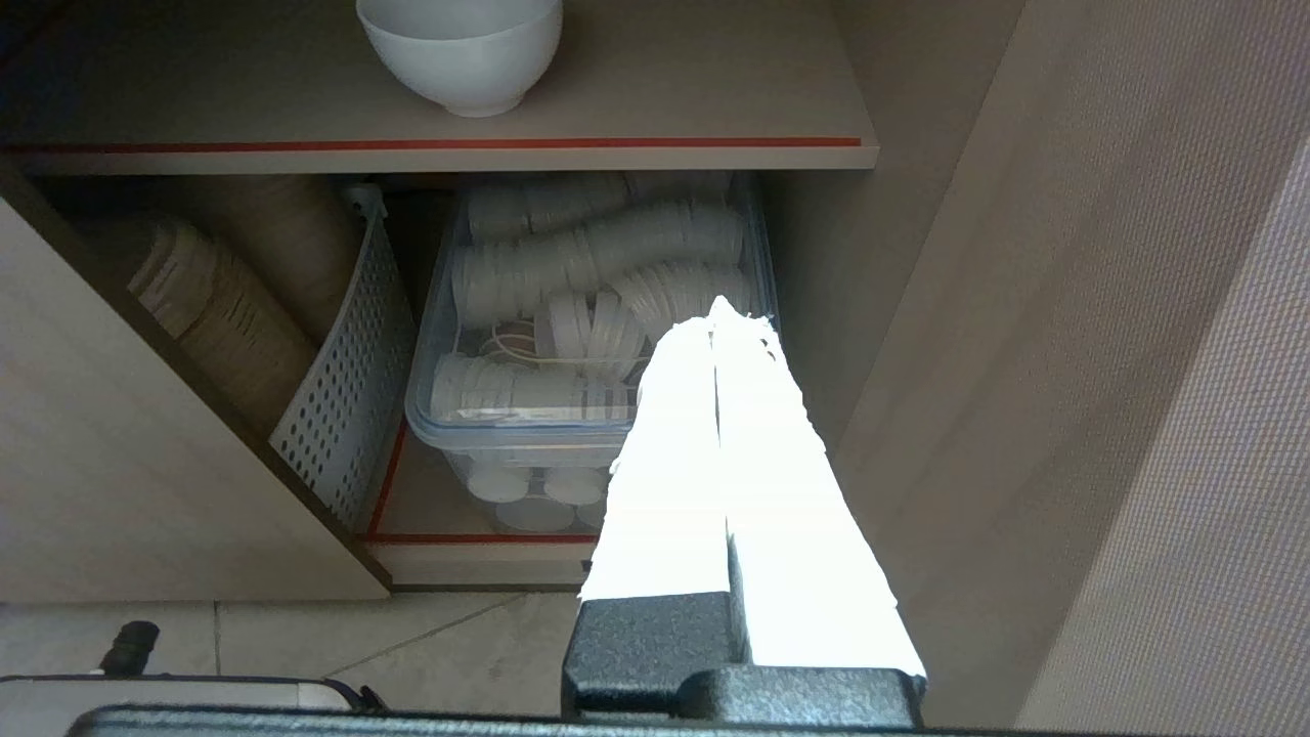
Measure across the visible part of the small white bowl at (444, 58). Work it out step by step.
True size ≈ 9.6 cm
Edges: (379, 58), (553, 58)
Size in pixels = 553 − 379 = 174 px
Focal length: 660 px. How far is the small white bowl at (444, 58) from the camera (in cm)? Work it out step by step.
Distance = focal length × true size ÷ size in pixels = 660 × 9.6 ÷ 174 = 36.4 cm
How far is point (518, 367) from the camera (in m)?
0.550
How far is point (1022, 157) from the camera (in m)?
0.232
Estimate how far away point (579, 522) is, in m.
0.671
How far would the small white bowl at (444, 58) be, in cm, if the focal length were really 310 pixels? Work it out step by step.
Distance = focal length × true size ÷ size in pixels = 310 × 9.6 ÷ 174 = 17.1 cm
